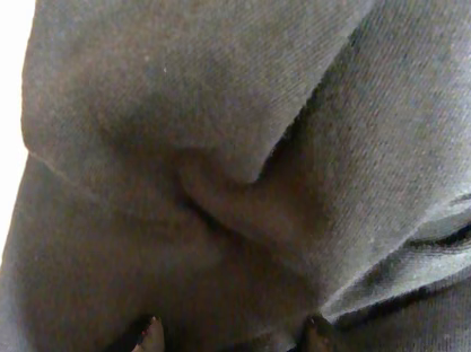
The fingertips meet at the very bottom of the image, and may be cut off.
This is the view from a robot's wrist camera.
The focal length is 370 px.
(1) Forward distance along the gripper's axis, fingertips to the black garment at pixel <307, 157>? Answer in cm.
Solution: 0.7 centimetres
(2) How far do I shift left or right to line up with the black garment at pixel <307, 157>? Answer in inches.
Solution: 0.7 inches to the right
